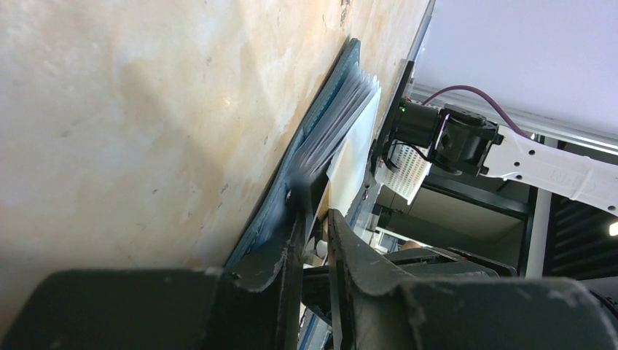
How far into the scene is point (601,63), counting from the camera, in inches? Its depth is about 24.2 in.
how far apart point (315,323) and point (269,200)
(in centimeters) Best guess: 34.6 cm.
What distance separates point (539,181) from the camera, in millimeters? The camera is 405 mm from point (539,181).
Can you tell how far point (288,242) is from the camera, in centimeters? Maybe 10.5 cm.
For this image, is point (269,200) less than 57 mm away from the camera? no
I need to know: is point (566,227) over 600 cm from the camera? no
